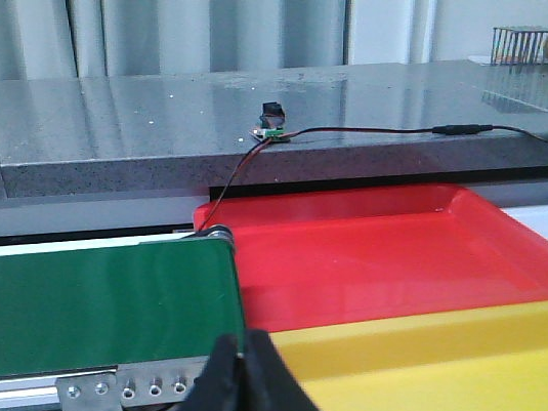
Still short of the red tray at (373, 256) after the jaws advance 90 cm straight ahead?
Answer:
no
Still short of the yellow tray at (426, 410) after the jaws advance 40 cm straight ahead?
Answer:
no
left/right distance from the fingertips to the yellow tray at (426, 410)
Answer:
12.1 cm right
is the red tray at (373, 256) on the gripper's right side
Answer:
yes
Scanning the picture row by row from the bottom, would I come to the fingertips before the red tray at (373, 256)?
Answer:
yes
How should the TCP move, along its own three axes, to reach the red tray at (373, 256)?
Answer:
13.5 cm right, then 13.6 cm down, then 38.8 cm forward
